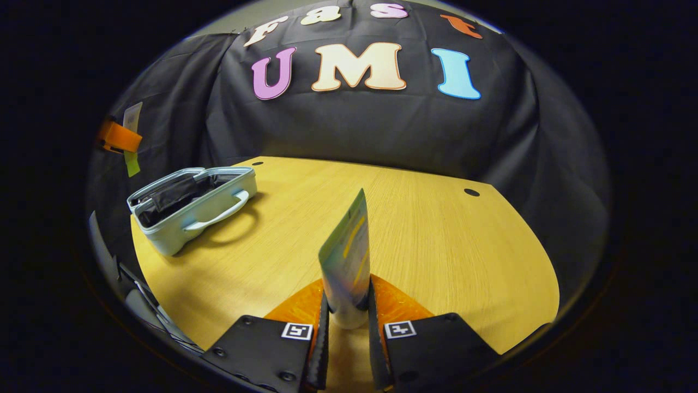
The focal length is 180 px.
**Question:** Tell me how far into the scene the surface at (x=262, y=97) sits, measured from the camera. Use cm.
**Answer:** 62.5

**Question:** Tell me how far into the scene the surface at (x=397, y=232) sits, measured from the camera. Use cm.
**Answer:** 31.0

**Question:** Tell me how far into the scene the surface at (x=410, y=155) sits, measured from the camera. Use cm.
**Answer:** 61.2

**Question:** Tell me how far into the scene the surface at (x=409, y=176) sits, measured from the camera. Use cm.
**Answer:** 59.1

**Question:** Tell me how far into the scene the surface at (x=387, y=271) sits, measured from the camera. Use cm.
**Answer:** 22.7

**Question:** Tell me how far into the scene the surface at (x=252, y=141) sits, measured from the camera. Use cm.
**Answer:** 77.1

